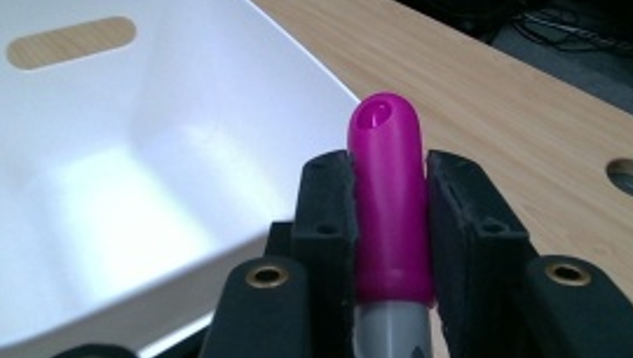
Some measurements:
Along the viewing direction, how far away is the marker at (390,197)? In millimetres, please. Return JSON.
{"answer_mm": 95}
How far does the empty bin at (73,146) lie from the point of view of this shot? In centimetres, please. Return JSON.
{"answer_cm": 39.4}
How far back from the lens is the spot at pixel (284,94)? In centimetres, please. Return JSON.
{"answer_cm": 30.4}
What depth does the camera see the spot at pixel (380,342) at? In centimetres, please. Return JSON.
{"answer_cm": 8.4}
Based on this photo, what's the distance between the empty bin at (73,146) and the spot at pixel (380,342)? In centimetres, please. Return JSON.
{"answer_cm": 36.9}
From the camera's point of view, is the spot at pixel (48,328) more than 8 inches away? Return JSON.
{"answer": false}
